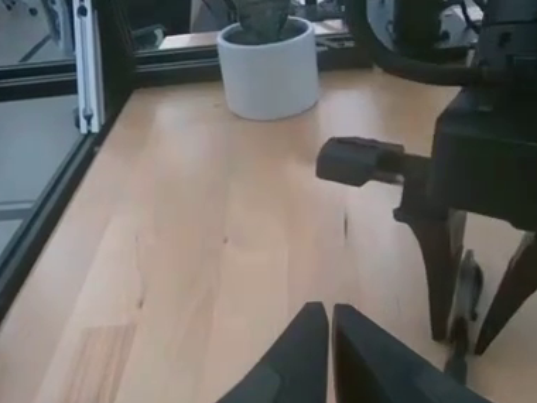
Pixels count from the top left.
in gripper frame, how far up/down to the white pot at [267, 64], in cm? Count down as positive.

-7.3

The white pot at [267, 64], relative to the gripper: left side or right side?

left

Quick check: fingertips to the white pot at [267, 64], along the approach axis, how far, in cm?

38.2

